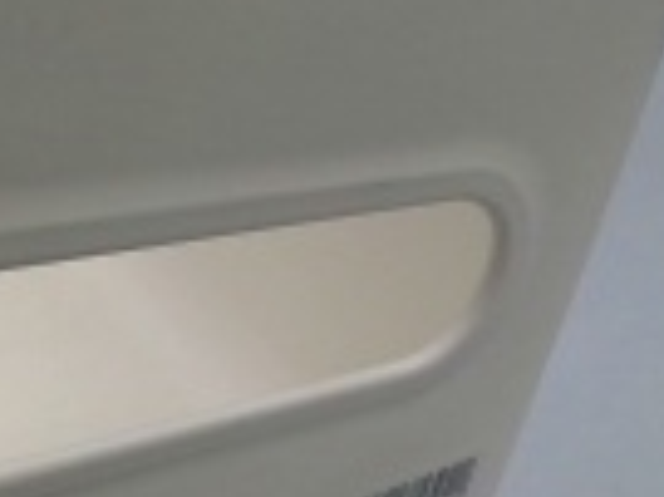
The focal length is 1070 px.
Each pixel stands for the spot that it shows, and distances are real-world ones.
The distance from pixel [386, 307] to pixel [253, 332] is 5.5 cm.
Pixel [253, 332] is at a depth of 28.1 cm.
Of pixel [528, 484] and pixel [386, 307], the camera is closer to pixel [386, 307].
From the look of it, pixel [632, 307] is 38.6 cm from the camera.
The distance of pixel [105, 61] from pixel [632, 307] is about 30.6 cm.
